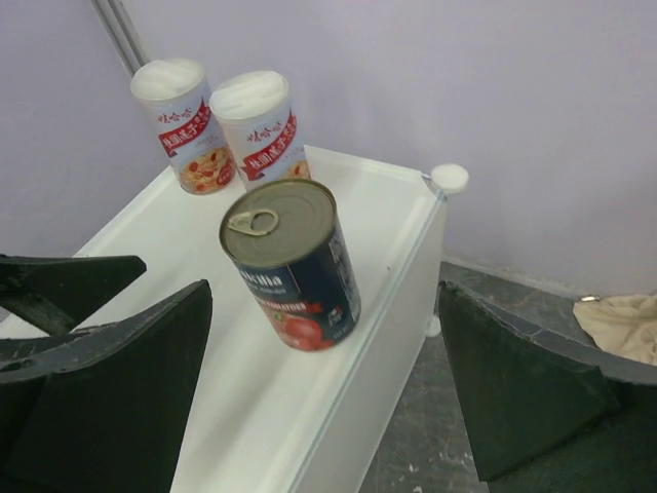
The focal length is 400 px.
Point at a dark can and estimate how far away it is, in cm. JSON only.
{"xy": [281, 236], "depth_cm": 23.9}
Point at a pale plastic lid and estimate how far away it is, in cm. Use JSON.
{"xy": [249, 95], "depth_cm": 31.7}
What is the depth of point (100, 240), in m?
0.404
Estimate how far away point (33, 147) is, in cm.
61.8
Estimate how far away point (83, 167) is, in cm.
69.9
